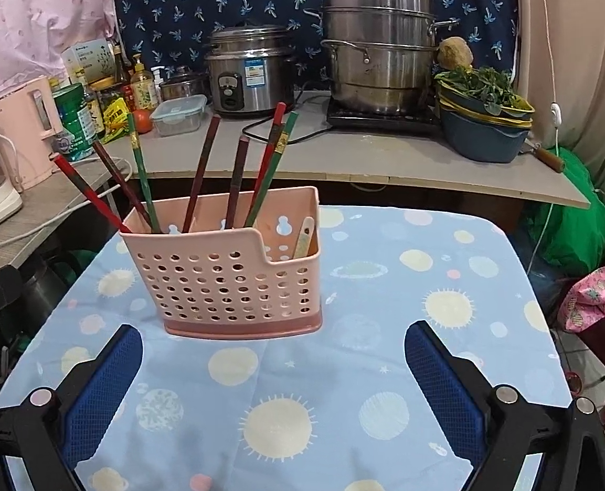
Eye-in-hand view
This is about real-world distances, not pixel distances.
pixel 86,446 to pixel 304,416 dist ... 9.7 inches
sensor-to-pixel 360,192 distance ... 24.5 inches
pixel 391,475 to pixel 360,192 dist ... 19.7 inches
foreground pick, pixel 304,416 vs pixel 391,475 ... pixel 391,475
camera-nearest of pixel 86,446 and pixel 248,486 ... pixel 86,446
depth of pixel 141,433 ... 9.9 inches
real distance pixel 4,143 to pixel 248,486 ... 31.4 inches
